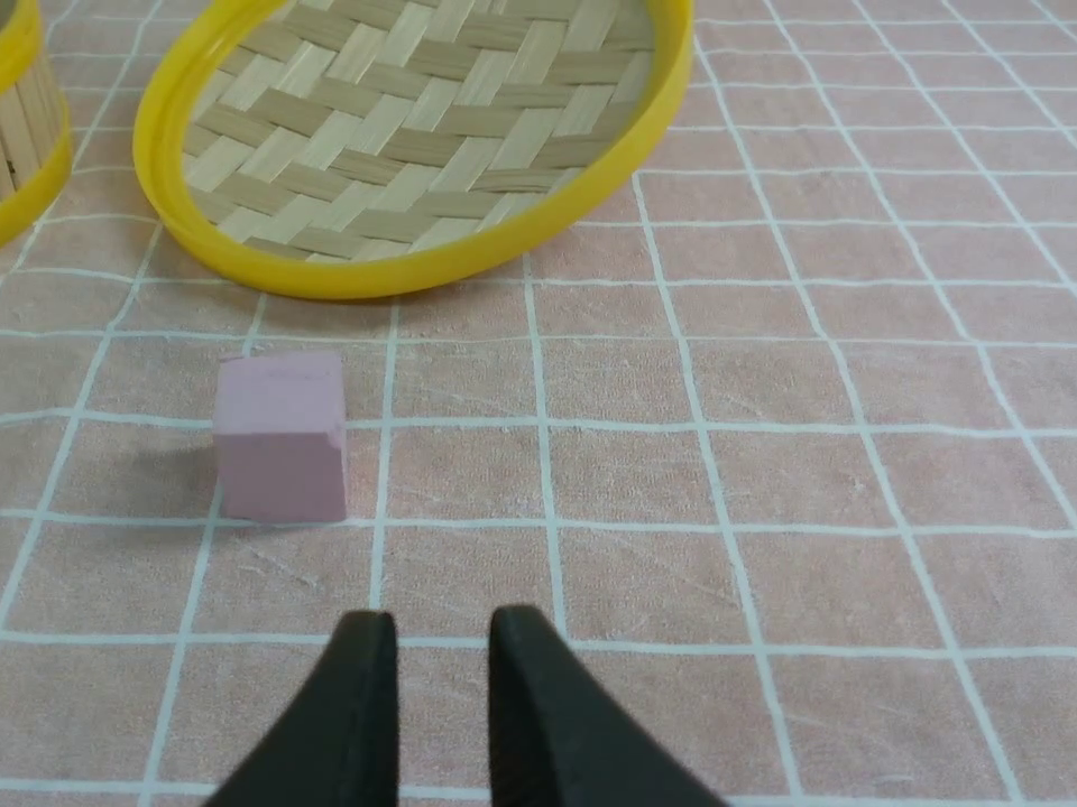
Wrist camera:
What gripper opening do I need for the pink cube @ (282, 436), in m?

~0.035 metres

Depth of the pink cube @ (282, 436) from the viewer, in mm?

~272 millimetres

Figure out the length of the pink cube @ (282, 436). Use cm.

~4.9 centimetres

